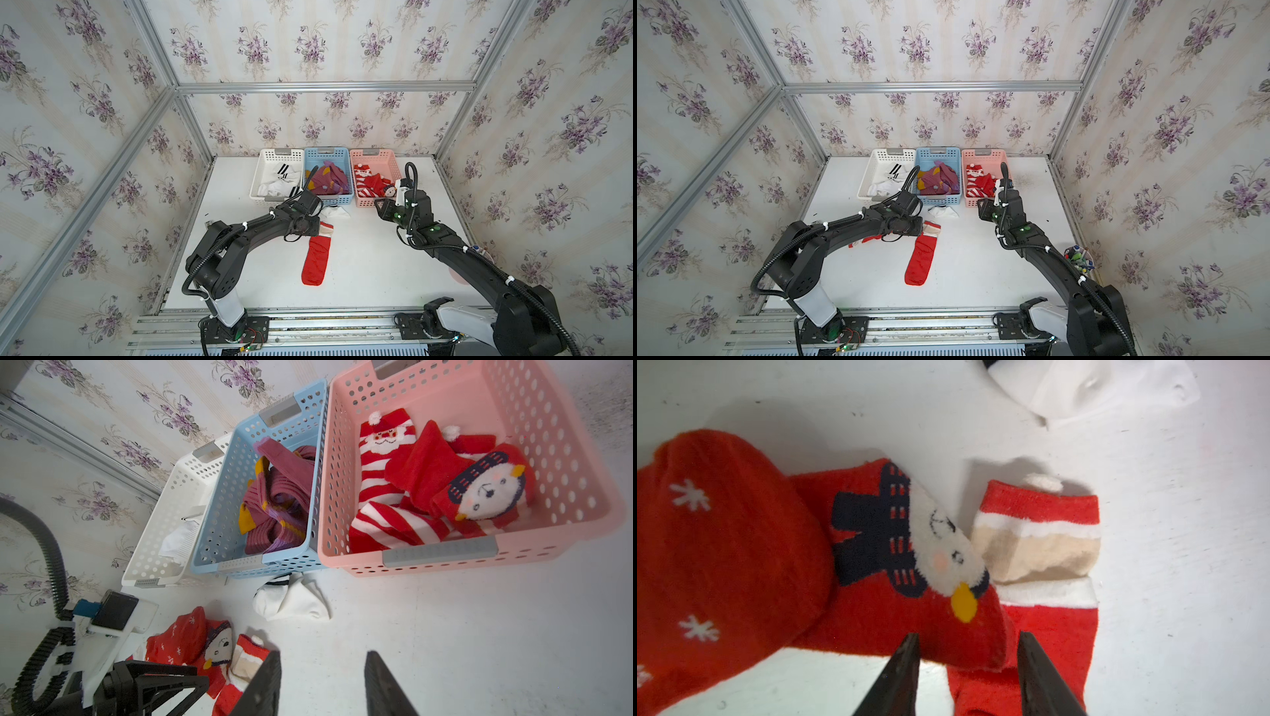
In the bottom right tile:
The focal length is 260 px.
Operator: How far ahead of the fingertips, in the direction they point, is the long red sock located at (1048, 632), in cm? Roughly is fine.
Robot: About 3 cm.
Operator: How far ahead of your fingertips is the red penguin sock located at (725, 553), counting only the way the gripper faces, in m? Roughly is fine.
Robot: About 0.01 m.
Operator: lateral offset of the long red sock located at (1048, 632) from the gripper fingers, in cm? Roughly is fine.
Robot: 4 cm right.
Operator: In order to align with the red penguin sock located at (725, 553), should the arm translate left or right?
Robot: Left.
